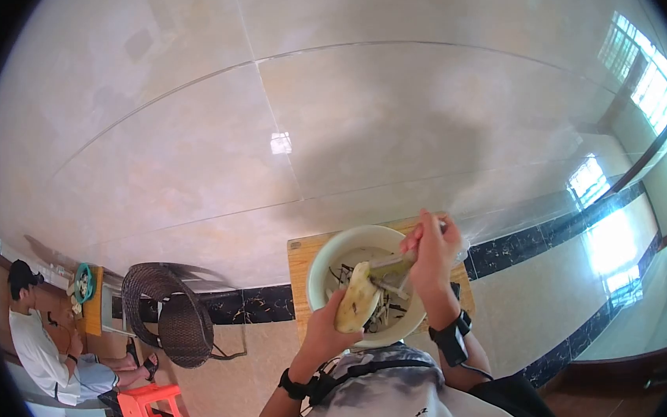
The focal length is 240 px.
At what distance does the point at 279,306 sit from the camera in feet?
4.945

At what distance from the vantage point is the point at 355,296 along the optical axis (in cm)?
38.3

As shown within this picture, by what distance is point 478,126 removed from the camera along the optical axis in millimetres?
462

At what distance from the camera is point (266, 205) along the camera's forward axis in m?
0.621

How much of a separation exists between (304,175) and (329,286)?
393 millimetres

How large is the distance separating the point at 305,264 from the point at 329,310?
440mm

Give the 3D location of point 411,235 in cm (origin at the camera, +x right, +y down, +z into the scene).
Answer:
(12.0, 4.2, 36.1)

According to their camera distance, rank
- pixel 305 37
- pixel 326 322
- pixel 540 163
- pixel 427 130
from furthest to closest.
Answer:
pixel 540 163, pixel 427 130, pixel 326 322, pixel 305 37

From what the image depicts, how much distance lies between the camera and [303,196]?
624mm

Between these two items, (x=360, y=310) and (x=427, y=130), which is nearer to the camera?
(x=360, y=310)

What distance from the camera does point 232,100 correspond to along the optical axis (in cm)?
33.8

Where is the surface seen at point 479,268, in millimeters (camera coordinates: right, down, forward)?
(1067, 437, 1504)

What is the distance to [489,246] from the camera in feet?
5.255

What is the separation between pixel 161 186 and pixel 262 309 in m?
1.266

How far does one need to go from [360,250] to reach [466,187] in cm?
42.8

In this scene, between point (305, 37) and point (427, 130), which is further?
point (427, 130)

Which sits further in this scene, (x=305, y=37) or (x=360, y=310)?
(x=360, y=310)

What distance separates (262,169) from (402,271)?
1.136ft

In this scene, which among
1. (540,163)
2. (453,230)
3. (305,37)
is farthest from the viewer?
(540,163)

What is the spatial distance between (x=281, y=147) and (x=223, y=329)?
1531mm

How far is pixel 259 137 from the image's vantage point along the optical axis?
0.418 meters

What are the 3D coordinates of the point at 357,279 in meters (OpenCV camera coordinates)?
(0.040, 0.120, 0.397)

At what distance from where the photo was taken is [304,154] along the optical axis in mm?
484
